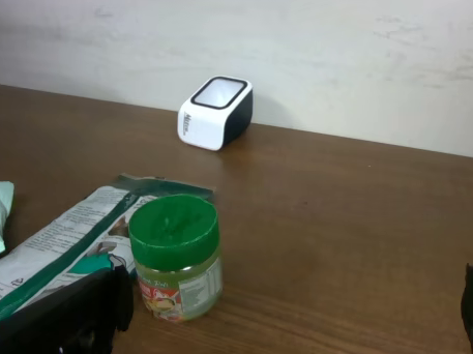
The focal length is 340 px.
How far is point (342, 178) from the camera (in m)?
0.496
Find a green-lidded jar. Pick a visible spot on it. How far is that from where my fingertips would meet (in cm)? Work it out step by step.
Where the fingertips would meet: at (287, 289), depth ≈ 9.5 cm
Green-lidded jar: at (174, 228), depth ≈ 24.9 cm
Forward = object depth - fingertip depth = 24.9 - 9.5 = 15.4 cm
Right of the fingertips ≈ -8.4 cm
Down from the fingertips ≈ 1.1 cm
Straight-line distance = √(forward² + right² + down²) = √(15.4² + (-8.4)² + 1.1²) = 17.6 cm
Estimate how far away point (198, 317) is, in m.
0.278
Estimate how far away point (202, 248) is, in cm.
24.6
